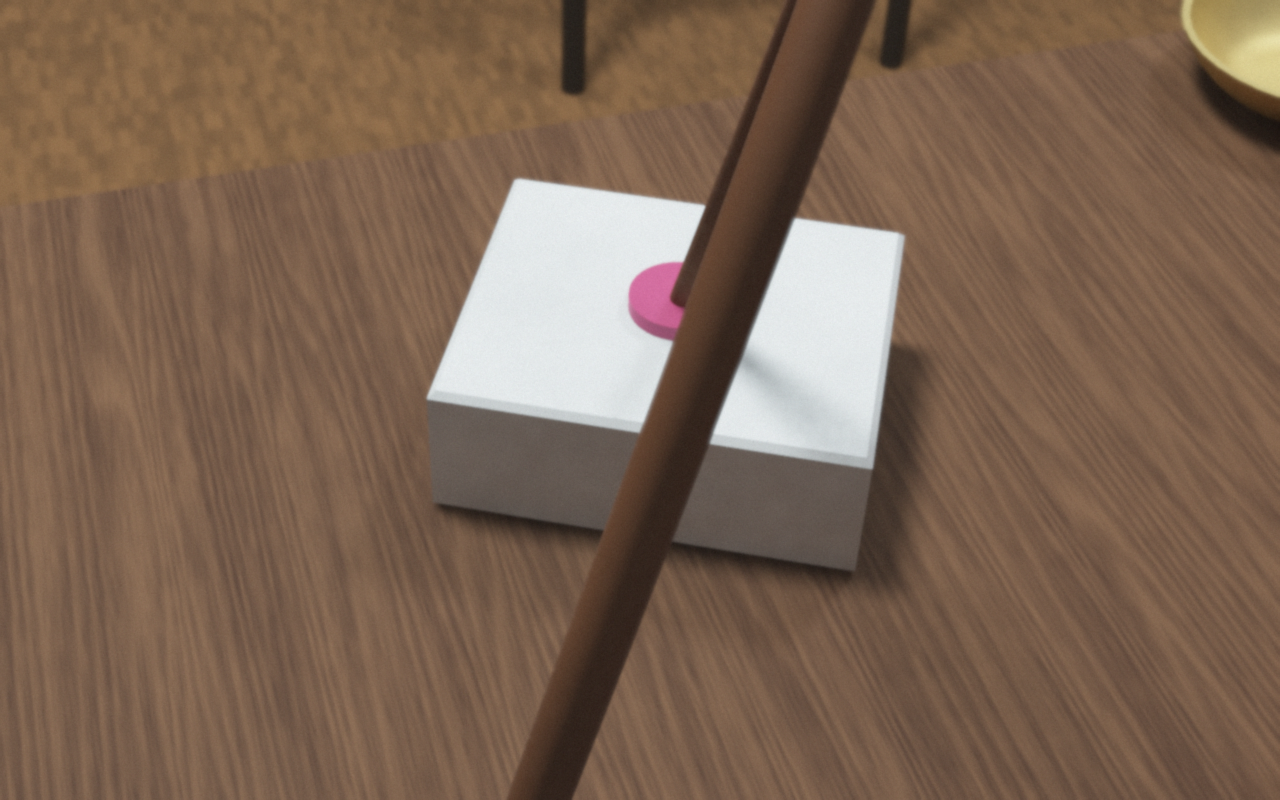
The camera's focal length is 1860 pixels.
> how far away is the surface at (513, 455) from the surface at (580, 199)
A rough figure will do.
4 in
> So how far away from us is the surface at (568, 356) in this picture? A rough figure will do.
20 in
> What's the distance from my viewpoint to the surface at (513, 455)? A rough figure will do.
20 in
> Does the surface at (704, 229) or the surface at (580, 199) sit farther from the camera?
the surface at (580, 199)
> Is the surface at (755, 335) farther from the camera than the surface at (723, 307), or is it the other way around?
the surface at (755, 335)
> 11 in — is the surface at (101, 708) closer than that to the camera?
no
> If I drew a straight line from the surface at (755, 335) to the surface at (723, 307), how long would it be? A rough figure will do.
13 in
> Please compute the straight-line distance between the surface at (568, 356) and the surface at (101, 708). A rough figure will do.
6 in
